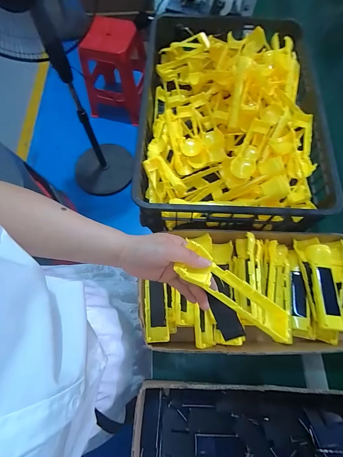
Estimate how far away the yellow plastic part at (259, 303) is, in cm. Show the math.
Edges: (175, 264), (292, 341)
Physical span ≈ 17.7 cm
Apparent span = √((292 - 175)² + (341 - 264)²) = 140 px
Focal length ≈ 250 px
Distance from the camera = focal length · physical span / apparent span = 250 · 17.7 / 140 = 31.6 cm
